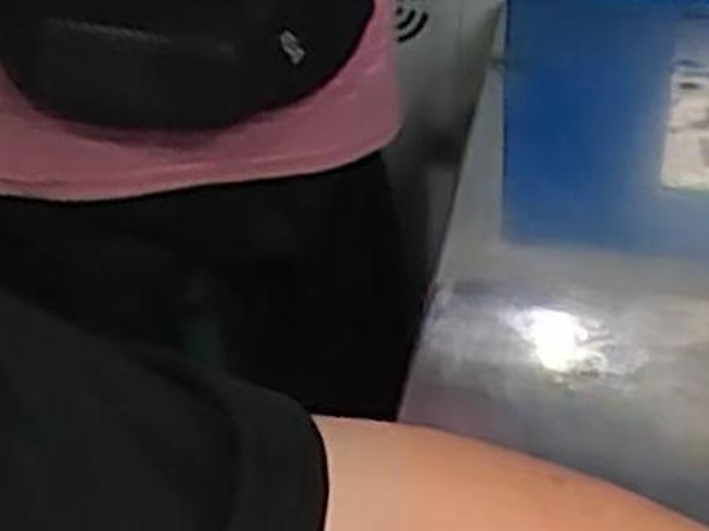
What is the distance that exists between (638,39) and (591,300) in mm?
360

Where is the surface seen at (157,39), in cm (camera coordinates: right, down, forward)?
(-12.1, -13.9, 73.0)

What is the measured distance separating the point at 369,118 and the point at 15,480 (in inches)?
25.55

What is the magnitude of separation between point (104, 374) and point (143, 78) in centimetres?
44.9

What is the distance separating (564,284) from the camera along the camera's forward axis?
1416mm

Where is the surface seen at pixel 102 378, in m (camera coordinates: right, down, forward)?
(-0.070, 0.031, 0.328)

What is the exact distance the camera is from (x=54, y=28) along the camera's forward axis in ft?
2.403

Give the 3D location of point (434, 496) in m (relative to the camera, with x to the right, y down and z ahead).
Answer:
(0.026, 0.074, 0.374)

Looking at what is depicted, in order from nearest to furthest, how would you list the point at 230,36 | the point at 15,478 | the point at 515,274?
the point at 15,478 < the point at 230,36 < the point at 515,274

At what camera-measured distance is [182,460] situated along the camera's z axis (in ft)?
1.041

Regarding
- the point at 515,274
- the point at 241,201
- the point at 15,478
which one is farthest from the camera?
the point at 515,274

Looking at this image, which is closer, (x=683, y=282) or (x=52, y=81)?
(x=52, y=81)

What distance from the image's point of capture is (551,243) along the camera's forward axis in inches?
57.03

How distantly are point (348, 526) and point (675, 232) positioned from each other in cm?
105.3

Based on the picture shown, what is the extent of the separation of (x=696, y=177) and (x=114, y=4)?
769mm

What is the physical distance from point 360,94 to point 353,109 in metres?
0.013

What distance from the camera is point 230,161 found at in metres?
0.811

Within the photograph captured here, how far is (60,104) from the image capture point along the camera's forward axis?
75.5 cm

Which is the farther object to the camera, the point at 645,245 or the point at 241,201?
the point at 645,245

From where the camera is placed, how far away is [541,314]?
4.579 feet

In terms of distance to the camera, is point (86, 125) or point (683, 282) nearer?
point (86, 125)

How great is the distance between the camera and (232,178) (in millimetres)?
835

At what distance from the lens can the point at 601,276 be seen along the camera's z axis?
141.6cm
